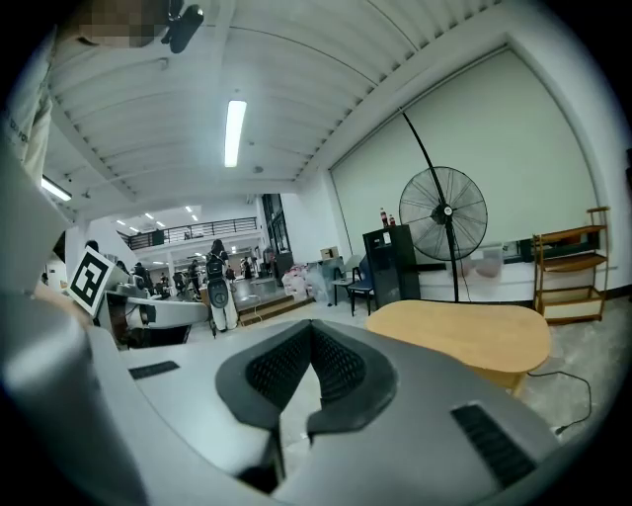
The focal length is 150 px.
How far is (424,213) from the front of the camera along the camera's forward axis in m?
1.11

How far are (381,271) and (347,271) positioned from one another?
1.14 m

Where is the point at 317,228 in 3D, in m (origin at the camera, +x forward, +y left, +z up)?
(3.354, -0.085, 0.469)

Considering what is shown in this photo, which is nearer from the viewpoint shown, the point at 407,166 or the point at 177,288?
the point at 407,166

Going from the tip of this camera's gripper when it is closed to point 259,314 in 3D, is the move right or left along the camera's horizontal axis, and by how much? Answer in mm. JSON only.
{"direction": "left", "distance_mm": 973}

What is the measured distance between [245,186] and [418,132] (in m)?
3.35

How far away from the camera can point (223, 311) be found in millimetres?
2057

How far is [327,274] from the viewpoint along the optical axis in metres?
2.56

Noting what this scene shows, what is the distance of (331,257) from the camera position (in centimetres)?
297.1

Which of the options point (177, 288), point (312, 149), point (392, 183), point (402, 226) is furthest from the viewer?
point (177, 288)

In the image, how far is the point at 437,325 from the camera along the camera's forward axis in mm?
595

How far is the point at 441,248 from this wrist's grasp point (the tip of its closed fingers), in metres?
1.45

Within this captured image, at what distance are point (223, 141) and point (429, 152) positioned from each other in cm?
285.7

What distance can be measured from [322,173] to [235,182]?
192.6cm

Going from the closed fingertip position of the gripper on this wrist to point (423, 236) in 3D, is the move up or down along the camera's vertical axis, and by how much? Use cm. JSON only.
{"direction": "up", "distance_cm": 16.8}

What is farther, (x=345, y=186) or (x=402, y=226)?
(x=345, y=186)

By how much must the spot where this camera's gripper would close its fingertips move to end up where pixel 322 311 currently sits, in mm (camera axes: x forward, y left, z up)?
(2237, -150, -977)

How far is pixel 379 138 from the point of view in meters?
1.84

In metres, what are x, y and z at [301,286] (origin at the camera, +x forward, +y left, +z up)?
(2.993, 0.248, -0.753)

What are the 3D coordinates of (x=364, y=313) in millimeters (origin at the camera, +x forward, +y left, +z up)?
(1917, -711, -896)

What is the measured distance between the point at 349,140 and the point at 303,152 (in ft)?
3.15

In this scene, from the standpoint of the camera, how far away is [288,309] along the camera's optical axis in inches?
105.99

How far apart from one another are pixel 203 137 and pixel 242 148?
2.185 ft

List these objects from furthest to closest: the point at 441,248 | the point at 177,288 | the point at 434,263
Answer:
1. the point at 177,288
2. the point at 434,263
3. the point at 441,248

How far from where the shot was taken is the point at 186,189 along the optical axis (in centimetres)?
242.2

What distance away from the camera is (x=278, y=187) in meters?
3.50

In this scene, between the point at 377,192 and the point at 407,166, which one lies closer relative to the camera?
the point at 407,166
